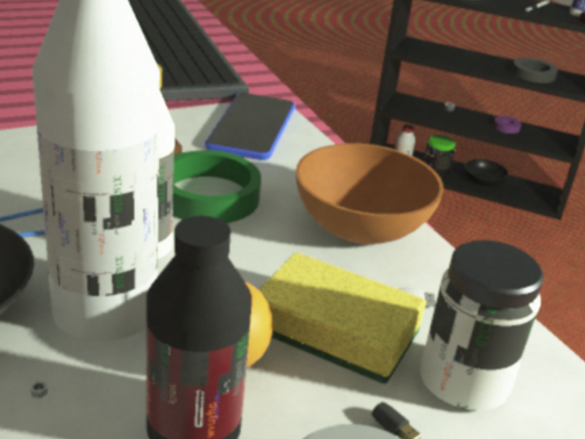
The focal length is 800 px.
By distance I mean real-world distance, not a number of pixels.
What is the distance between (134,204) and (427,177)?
30.7cm

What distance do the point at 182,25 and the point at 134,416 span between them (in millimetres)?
708

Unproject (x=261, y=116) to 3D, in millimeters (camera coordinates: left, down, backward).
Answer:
(34, -113, -880)

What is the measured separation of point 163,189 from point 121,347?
13.1 centimetres

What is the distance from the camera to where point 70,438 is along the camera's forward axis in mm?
482

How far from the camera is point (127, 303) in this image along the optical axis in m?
0.55

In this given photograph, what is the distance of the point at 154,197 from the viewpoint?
53.0 cm

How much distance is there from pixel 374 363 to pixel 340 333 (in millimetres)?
31

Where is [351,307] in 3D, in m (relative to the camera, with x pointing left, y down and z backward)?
(-0.042, 0.063, -0.569)

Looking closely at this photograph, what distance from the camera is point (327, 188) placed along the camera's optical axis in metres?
0.74

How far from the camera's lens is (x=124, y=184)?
1.634 ft

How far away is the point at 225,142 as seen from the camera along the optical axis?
81.8 cm

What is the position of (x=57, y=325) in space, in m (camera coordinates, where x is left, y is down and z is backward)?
(0.167, 0.075, -0.566)

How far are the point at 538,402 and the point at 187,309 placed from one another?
0.27 meters

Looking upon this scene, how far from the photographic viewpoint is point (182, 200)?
2.266ft

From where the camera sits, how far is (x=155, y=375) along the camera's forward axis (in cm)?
45.1

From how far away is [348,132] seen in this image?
2520 millimetres
